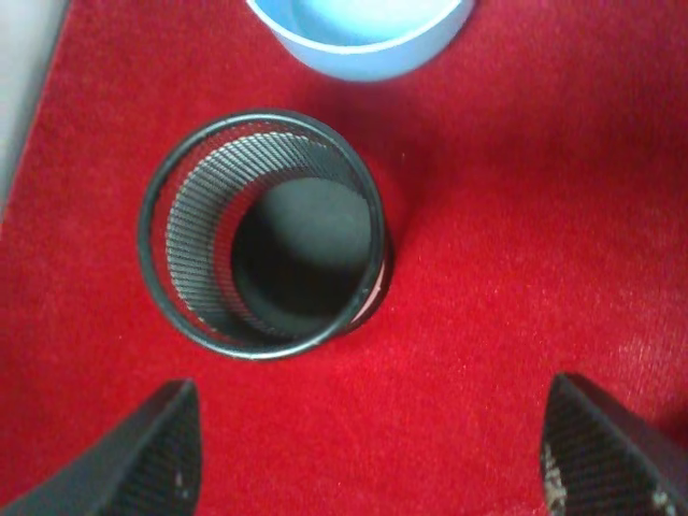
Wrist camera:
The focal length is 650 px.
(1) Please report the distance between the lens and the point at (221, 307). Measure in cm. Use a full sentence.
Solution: The camera is separated from the point at (221, 307) by 28.1 cm.
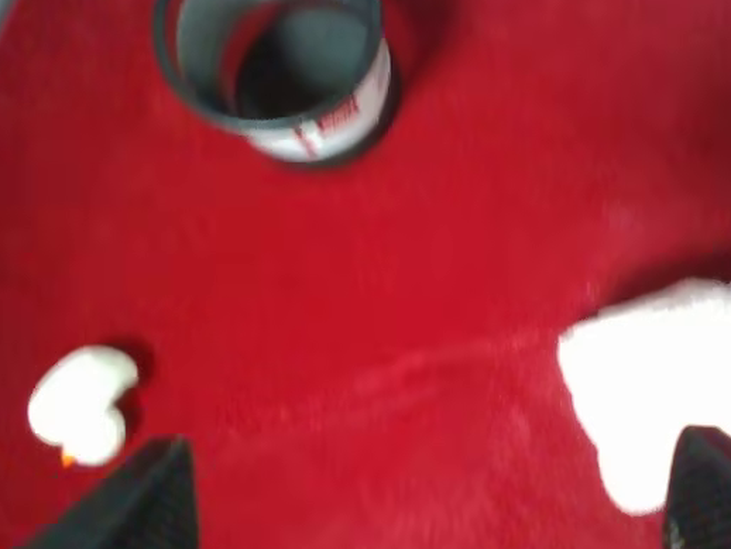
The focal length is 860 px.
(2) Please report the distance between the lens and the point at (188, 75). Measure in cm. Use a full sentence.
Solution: The camera is separated from the point at (188, 75) by 34.9 cm.
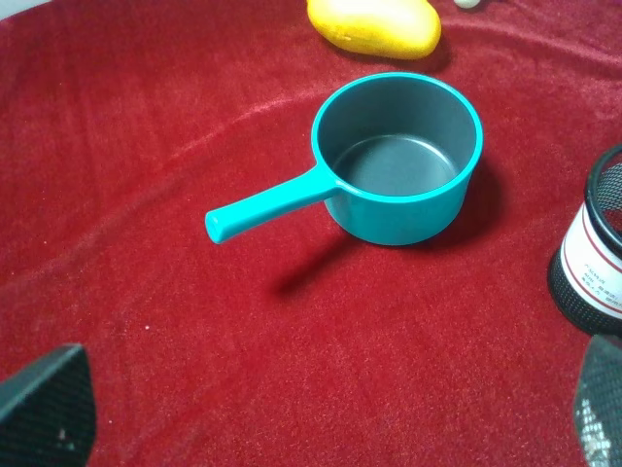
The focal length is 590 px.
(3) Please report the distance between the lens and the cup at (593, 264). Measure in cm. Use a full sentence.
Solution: The camera is separated from the cup at (593, 264) by 33.9 cm.
